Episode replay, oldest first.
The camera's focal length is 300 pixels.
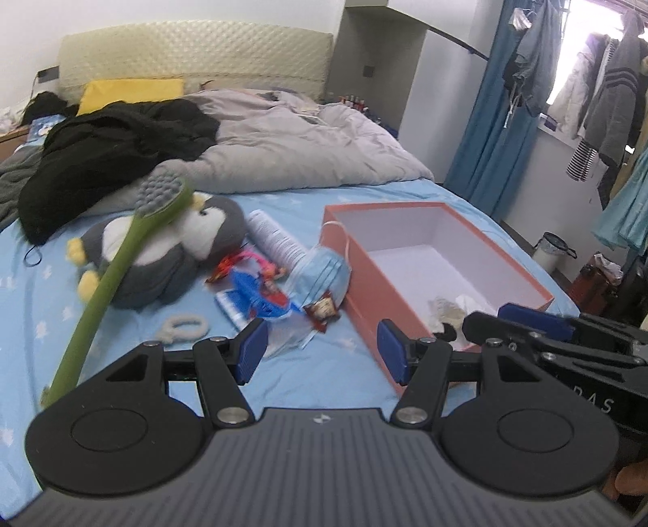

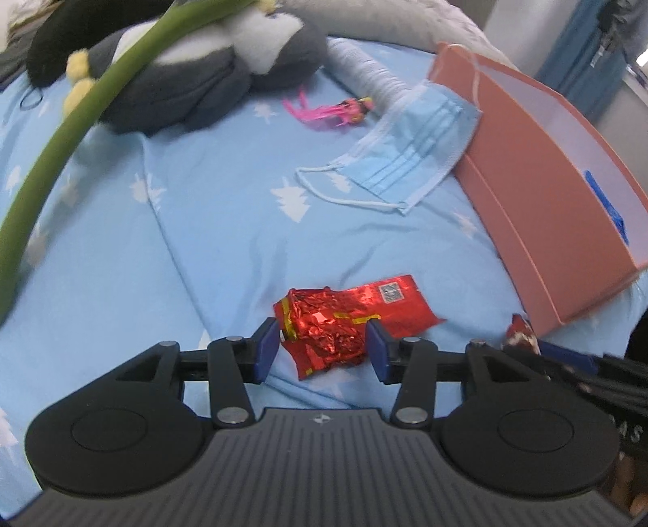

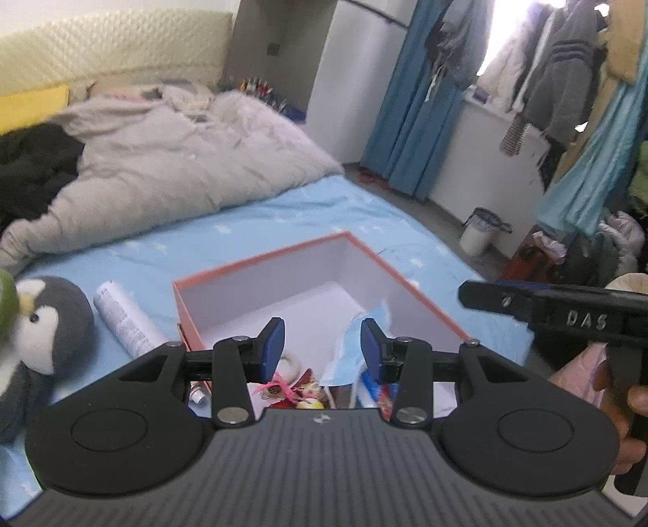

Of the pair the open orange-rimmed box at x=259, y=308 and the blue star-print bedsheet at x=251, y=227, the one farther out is the blue star-print bedsheet.
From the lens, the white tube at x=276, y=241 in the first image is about 0.546 metres away.
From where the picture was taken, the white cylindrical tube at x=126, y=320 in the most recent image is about 0.349 metres away.
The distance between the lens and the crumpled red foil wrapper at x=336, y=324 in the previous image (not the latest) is 0.168 metres.
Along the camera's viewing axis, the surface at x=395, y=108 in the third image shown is 2.140 metres out.
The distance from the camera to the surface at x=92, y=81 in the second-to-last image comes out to 0.186 metres.
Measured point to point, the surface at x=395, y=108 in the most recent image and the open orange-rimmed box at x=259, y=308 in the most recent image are 2.159 metres apart.
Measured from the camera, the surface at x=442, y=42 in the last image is 1.043 metres away.
